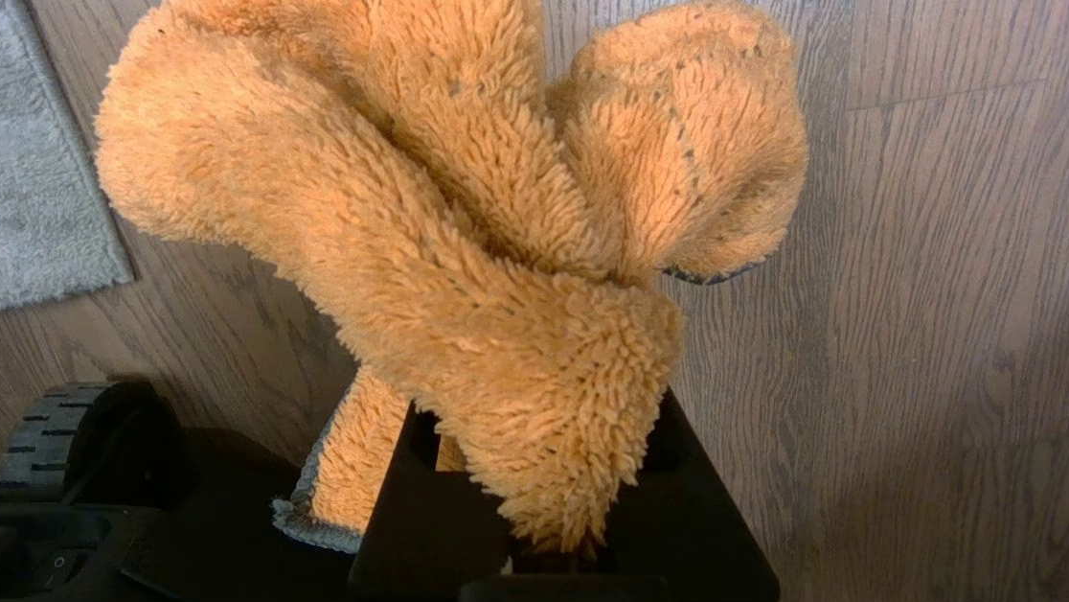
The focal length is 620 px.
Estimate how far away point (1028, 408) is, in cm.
49.5
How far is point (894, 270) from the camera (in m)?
0.46
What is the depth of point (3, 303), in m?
0.46
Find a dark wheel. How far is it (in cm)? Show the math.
Location: (78, 412)
Endpoints: (33, 403), (91, 460)
Size in pixels = √((91 - 33)² + (460 - 403)²) = 81 px
True size ≈ 5.7 cm
Depth = focal length · true size / size in pixels = 620 · 5.7 / 81 = 43.6 cm
